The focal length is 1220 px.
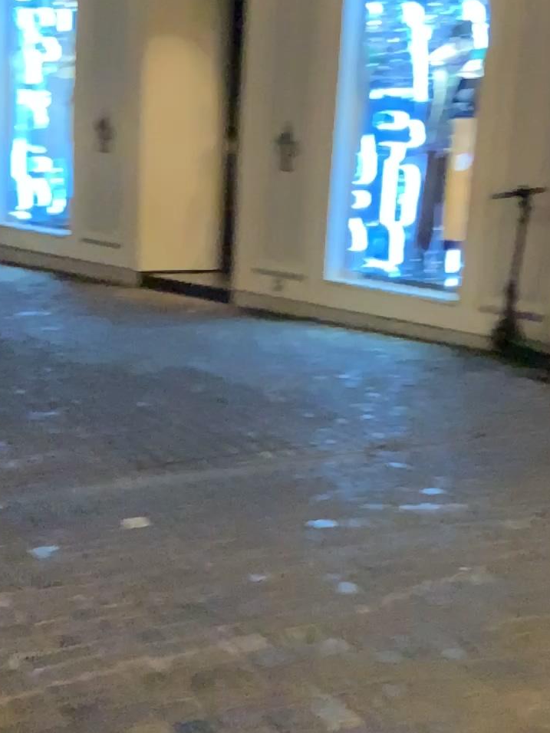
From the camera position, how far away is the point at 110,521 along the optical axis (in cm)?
438

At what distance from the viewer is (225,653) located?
3273 millimetres

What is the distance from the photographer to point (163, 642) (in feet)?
10.9

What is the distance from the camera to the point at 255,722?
9.45ft

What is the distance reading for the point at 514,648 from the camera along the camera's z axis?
3.40m

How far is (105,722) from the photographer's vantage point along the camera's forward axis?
2.83 m

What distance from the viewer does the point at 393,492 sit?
16.1 ft
